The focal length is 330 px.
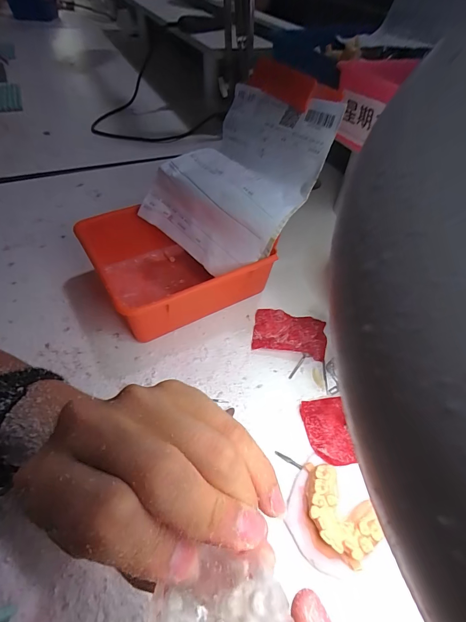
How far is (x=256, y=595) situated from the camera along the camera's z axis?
0.11 meters

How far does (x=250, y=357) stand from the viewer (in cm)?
33.8

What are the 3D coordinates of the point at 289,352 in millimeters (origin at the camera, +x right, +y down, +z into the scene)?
(57, 42, 341)

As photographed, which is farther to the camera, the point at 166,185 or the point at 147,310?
the point at 166,185

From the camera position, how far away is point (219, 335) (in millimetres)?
356

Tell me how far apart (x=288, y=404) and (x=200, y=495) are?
21.0 centimetres

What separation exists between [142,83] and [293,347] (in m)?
0.81

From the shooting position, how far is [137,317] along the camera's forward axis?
0.949 feet

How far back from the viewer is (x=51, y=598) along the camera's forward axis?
0.687 ft

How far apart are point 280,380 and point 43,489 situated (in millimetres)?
244

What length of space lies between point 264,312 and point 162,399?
24.5 centimetres

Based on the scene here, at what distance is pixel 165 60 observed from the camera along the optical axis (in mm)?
738

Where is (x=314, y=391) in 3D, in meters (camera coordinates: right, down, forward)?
(0.078, 0.077, 0.319)

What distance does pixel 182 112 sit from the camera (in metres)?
0.92

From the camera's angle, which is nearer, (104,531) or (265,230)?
(104,531)

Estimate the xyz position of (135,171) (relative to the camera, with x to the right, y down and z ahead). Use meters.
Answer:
(-0.170, -0.243, 0.583)

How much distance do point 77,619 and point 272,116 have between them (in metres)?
0.42

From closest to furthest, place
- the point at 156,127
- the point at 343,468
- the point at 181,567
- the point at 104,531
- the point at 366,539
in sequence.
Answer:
the point at 104,531 < the point at 181,567 < the point at 366,539 < the point at 343,468 < the point at 156,127

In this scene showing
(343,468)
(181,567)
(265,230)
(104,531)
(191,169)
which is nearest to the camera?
(104,531)

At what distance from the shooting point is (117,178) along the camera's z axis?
558 mm

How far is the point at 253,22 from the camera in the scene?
626mm

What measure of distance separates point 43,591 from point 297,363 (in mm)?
257
